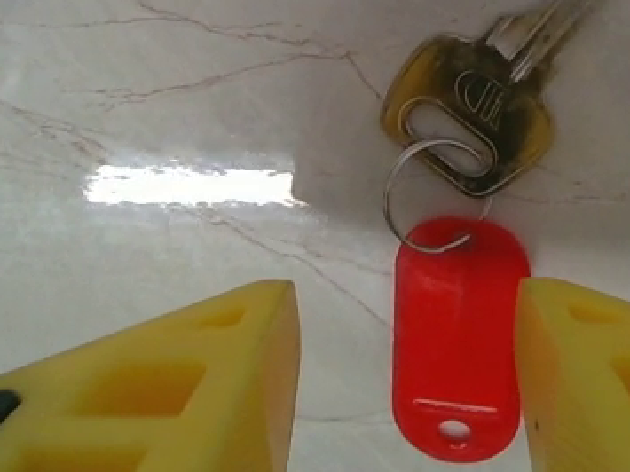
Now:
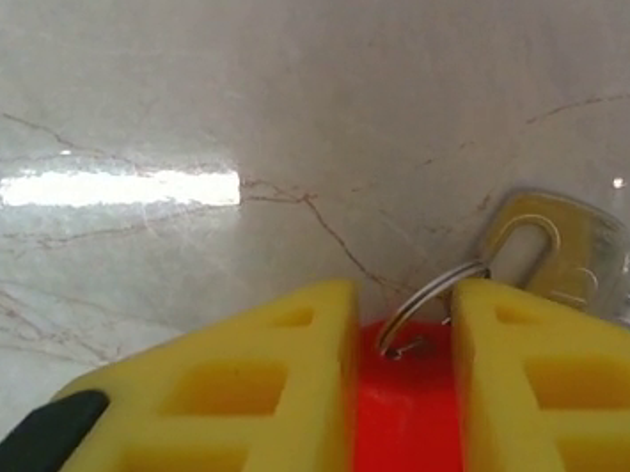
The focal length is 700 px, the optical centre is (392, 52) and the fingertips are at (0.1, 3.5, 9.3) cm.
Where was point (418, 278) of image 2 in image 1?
[444, 131]
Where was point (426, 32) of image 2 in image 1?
out of view
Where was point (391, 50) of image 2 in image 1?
out of view
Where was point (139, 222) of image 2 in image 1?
[207, 78]
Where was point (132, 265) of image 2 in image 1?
[201, 117]
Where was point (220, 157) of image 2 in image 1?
[276, 18]
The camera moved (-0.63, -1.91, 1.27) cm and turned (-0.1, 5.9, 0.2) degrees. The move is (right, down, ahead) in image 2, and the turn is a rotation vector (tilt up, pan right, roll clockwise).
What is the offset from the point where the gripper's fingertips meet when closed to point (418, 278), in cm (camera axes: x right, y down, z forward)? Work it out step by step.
In image 1: (444, 131)
Lens distortion: small
With the camera's turn undone = (444, 131) rotated by (0.1, -5.9, -0.2) degrees = (372, 130)
Parallax in y = 130 − 278 = -148 px
Pixels from centre = 130 − 52 = 78 px
Depth = (focal length × move down − pixels from centre × move ahead) ÷ parallax = (700 × (-1.91) − 78 × 1.27) ÷ (-148) = (-1337 − 99.06) ÷ (-148) = -1436.06 ÷ (-148) = 9.7 cm
Right of the camera = (x − centre x) × depth ÷ focal length = (418 − 392) × 9.7 ÷ 700 = 0.4 cm
Down from the camera = (y − centre y) × depth ÷ focal length = (278 − 52) × 9.7 ÷ 700 = 3.1 cm
Offset = (right, down, depth) − fingertips = (0.4, 3.1, 9.7) − (0.1, 3.5, 9.3) = (0.3, -0.4, 0.4) cm
Is that point where the fingertips would close? maybe
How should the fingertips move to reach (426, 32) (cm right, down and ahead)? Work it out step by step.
In image 1: out of view, so can't triangulate
Depth ≈ 8.6 cm
Right of the camera = (x − centre x) × depth ÷ focal length = (426 − 392) × 8.6 ÷ 700 = 0.4 cm
Down from the camera = (y − centre y) × depth ÷ focal length = (32 − 52) × 8.6 ÷ 700 = -0.2 cm
Offset = (right, down, depth) − fingertips = (0.4, -0.2, 8.6) − (0.1, 3.5, 9.3) = (0.3, -3.7, -0.7) cm
Is that point where the fingertips would close? no
